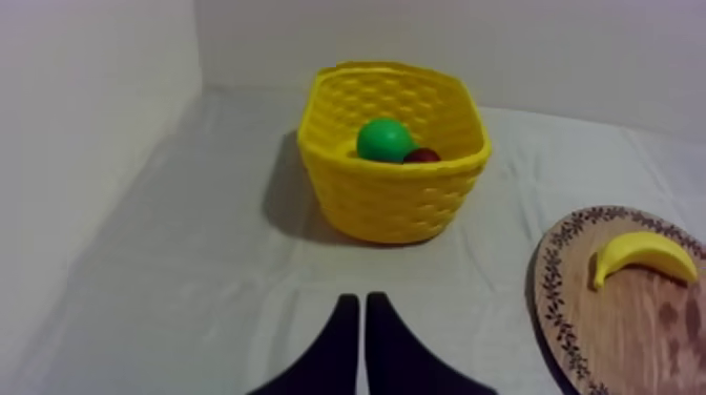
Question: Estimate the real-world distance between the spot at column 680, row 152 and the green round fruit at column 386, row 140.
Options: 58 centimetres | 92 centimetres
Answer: 58 centimetres

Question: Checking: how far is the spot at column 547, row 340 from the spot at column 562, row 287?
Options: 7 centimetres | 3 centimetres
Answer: 7 centimetres

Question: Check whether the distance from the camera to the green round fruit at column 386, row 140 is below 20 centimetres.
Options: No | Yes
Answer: No

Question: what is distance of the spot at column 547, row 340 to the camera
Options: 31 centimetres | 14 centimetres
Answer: 31 centimetres

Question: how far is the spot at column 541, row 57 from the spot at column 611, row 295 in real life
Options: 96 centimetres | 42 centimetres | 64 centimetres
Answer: 42 centimetres

